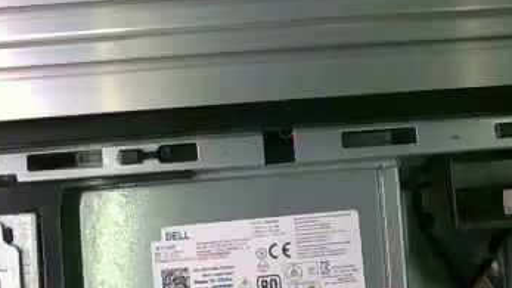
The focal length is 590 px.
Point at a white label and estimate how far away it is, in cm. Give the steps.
Position in the image: (264, 275)
Opposite edges: (153, 286), (362, 267)
Apparent size = sqrt((362 - 153)**2 + (286 - 267)**2) = 210 px
Actual size ~ 7.7 cm
Depth = focal length * actual size / apparent size = 590 * 7.7 / 210 = 21.6 cm
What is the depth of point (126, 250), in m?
0.215
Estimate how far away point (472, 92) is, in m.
0.208
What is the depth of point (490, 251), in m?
0.314
